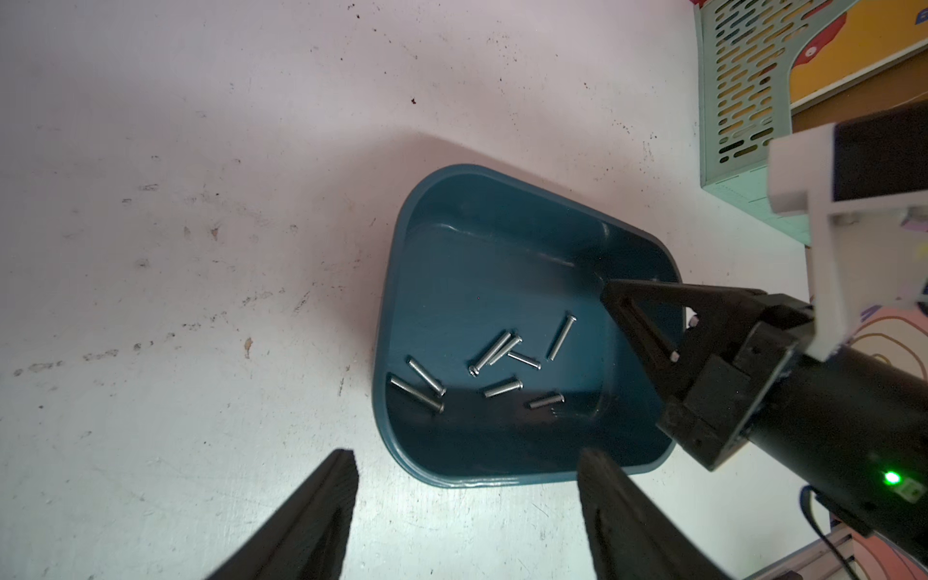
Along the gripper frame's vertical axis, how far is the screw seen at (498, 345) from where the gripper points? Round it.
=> 7 centimeters down.
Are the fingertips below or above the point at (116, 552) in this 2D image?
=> Above.
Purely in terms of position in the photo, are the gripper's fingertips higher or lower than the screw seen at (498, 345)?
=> Lower.
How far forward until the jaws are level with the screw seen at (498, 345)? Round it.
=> 14 centimeters.
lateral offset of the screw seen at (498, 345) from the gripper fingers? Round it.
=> 3 centimeters to the right.
